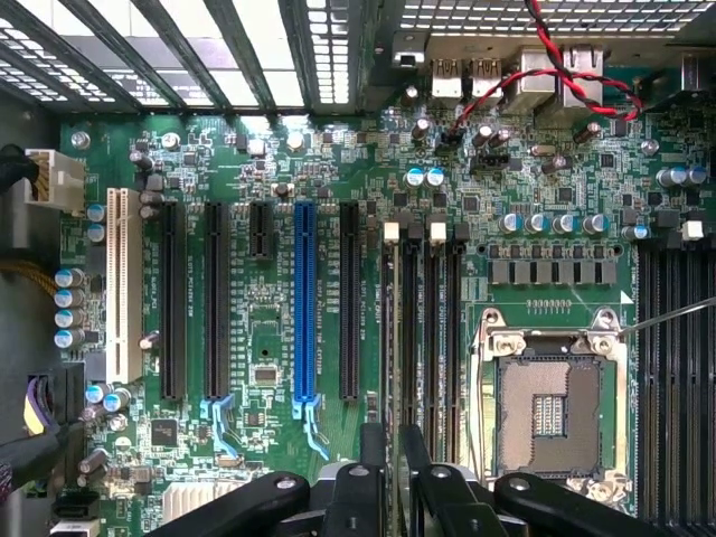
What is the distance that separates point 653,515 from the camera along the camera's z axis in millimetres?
211

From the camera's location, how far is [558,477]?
0.210m

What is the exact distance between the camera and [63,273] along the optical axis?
7.78 inches

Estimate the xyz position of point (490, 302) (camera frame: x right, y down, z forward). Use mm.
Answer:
(64, 14, 211)

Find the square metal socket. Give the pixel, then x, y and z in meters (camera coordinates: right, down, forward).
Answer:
(548, 415), at (0.092, 0.068, 0.211)

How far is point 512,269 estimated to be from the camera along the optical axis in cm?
20.8

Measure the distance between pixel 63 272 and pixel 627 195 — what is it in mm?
267

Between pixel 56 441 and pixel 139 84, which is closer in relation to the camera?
pixel 56 441

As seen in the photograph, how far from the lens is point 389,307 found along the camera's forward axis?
210 millimetres

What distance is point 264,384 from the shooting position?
20.9cm

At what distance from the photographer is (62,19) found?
0.436 ft

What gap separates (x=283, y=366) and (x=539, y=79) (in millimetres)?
170

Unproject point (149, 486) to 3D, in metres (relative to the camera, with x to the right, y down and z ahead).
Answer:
(-0.098, 0.101, 0.206)

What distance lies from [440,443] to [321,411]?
5.8 cm

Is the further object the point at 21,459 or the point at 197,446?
the point at 197,446

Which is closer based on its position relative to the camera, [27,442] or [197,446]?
[27,442]

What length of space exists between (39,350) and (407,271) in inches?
6.83

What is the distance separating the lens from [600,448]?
0.692 ft
